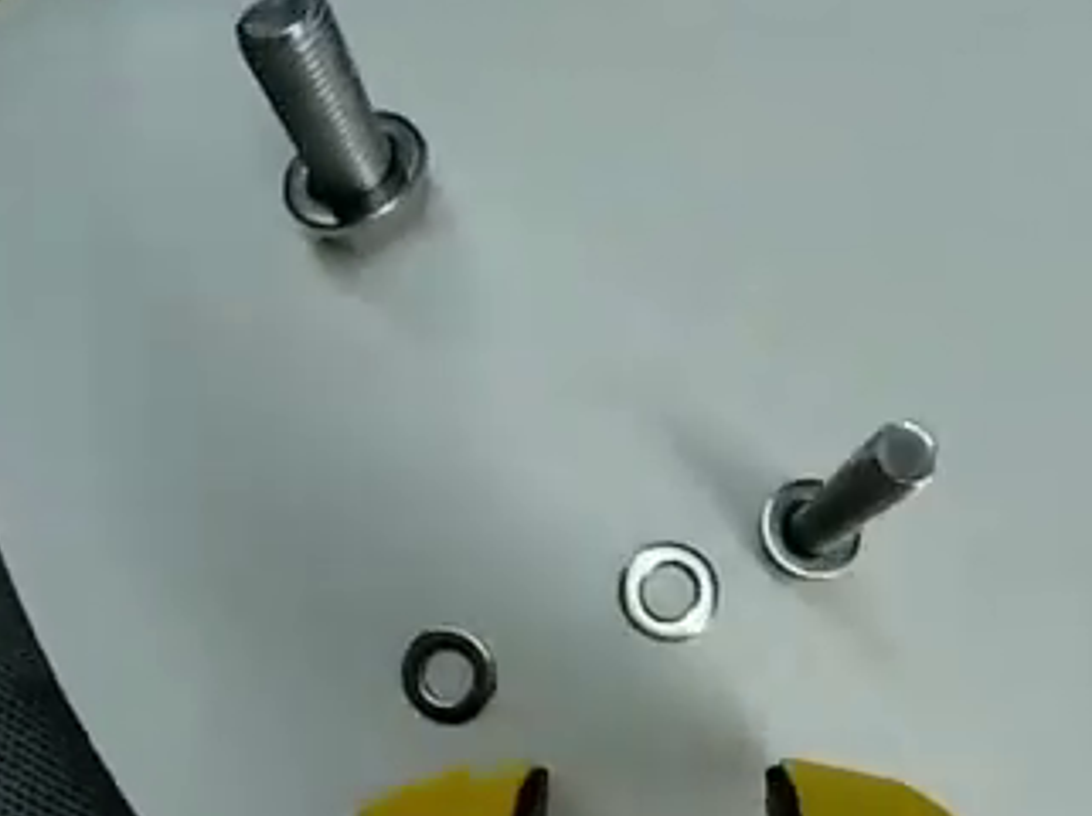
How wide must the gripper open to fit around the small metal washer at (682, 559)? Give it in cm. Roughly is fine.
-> 2 cm.
